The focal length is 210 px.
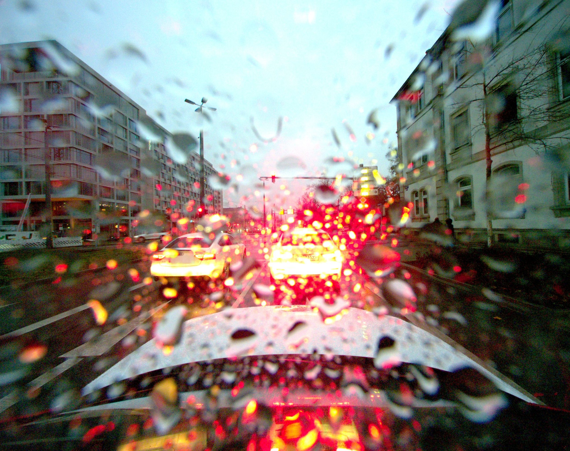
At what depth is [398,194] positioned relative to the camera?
1552 cm

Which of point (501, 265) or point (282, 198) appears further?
point (282, 198)

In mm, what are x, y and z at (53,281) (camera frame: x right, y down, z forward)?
(-6942, 1673, 6281)

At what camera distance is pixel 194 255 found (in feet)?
17.3

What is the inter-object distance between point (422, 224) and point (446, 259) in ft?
35.7

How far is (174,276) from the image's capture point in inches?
199

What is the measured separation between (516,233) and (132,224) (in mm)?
67103

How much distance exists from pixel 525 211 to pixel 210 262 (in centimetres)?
1229

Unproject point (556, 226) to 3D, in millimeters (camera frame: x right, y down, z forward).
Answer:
(9759, 78, 7768)

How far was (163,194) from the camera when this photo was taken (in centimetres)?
6439

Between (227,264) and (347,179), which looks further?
(347,179)

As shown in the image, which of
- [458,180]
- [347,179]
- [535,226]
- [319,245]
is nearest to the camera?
[319,245]

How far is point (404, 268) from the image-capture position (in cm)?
747

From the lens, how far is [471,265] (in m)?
5.61

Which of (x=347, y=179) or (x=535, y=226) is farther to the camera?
(x=347, y=179)

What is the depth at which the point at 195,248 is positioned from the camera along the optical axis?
209 inches

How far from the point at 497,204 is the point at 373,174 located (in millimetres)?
7449

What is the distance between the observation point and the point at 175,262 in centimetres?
517

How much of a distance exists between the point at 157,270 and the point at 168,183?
2846 inches

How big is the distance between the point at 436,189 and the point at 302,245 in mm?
13201

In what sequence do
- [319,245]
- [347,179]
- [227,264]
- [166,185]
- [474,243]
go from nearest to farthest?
[319,245]
[227,264]
[474,243]
[347,179]
[166,185]

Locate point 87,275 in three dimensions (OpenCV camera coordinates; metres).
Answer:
(-6.89, 1.72, 7.28)

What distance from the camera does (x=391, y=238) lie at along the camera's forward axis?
51.5 feet
